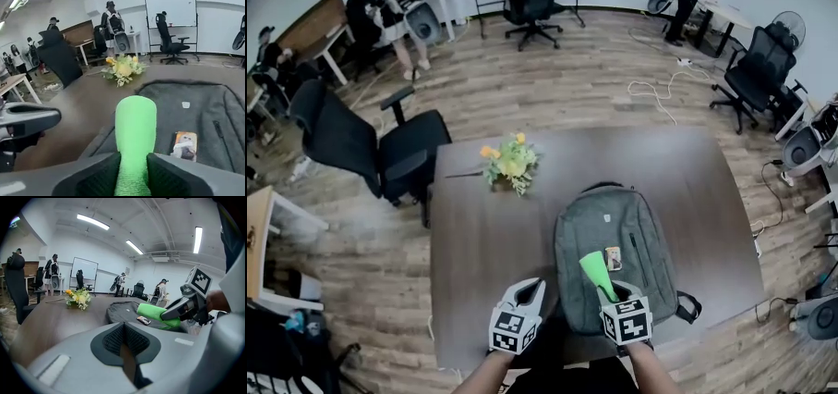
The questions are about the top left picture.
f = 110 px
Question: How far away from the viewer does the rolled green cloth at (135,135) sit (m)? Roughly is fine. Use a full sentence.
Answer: The rolled green cloth at (135,135) is at a depth of 0.1 m.

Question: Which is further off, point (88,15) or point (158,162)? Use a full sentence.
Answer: Of point (88,15) and point (158,162), the one farther from the camera is point (88,15).

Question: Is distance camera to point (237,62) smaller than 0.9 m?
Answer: no

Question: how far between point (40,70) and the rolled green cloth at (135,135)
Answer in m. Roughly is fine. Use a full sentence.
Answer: Measured in 3D, the distance from point (40,70) to the rolled green cloth at (135,135) is 5.5 m.

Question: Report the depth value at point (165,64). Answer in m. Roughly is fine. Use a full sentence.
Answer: The picture puts point (165,64) at a depth of 2.4 m.

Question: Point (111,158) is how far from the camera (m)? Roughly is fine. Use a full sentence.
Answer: Relative to the camera, point (111,158) sits at a depth of 0.1 m.

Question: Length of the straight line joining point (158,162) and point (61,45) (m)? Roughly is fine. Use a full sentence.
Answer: From point (158,162) to point (61,45) it is 1.5 m.

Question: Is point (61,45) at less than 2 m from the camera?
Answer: yes

